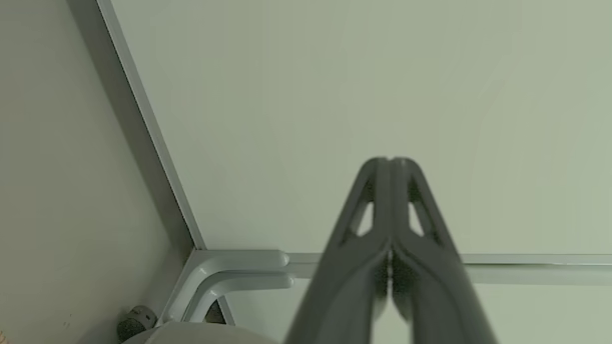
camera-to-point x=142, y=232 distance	91.7 cm.
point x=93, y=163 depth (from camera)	79.0 cm.
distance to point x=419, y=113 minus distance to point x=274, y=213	-18.5 cm.
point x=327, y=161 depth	79.9 cm.
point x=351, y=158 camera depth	78.6 cm.
